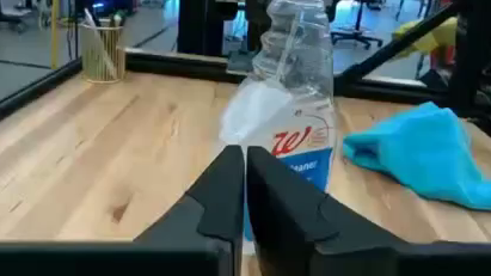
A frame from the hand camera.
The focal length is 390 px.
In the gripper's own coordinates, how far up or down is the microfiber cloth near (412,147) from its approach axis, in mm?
Move the gripper 148 millimetres down.

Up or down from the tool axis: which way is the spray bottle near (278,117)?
It's down in the gripper's frame.

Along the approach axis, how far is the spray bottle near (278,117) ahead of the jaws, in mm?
Something like 164 millimetres.

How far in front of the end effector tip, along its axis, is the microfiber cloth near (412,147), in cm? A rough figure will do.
About 30 centimetres along the axis.

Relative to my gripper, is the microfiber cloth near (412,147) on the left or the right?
It's right for the microfiber cloth near (412,147).

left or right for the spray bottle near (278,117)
Right, I think.

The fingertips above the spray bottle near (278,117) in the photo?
No.

